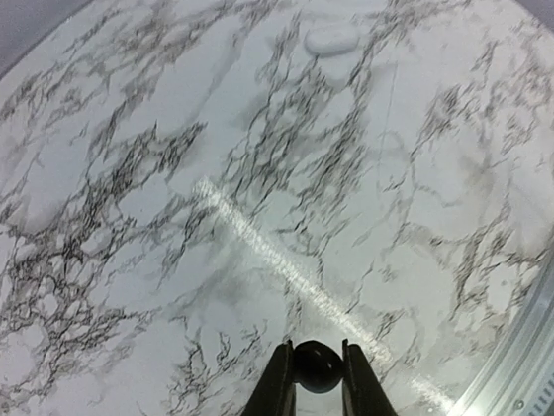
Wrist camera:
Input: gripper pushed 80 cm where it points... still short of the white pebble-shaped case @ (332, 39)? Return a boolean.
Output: False
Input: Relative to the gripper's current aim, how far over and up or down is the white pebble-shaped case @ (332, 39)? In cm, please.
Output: Approximately 1.9 cm right and 9.0 cm up.
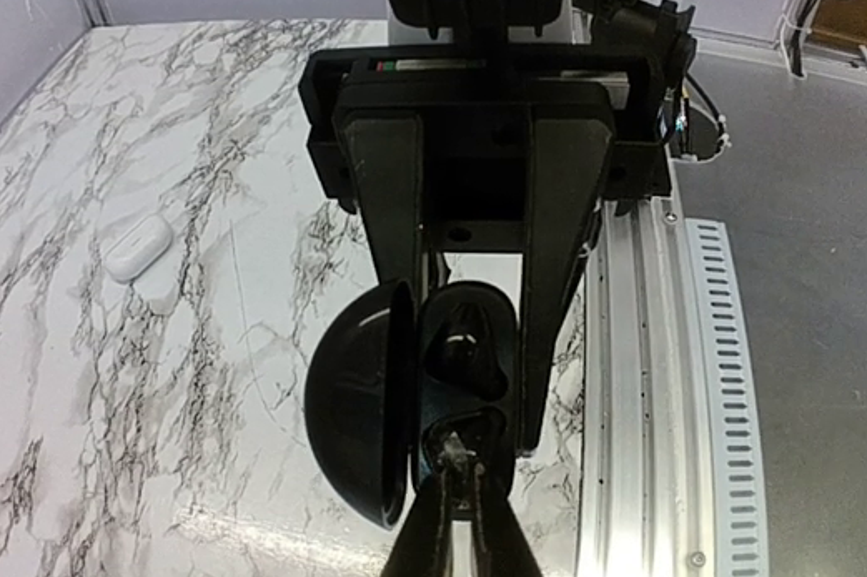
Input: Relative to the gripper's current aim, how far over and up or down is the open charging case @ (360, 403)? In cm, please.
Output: Approximately 1.8 cm left and 1.7 cm up.
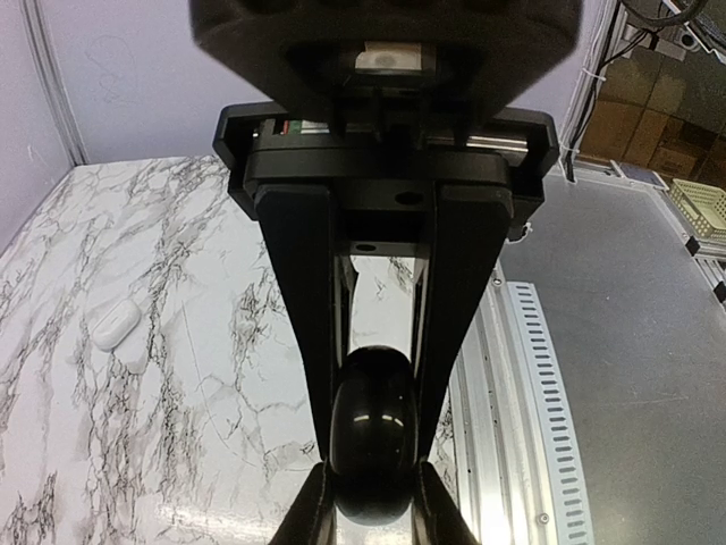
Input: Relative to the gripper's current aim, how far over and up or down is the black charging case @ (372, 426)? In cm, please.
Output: Approximately 0.0 cm left and 2.1 cm up.
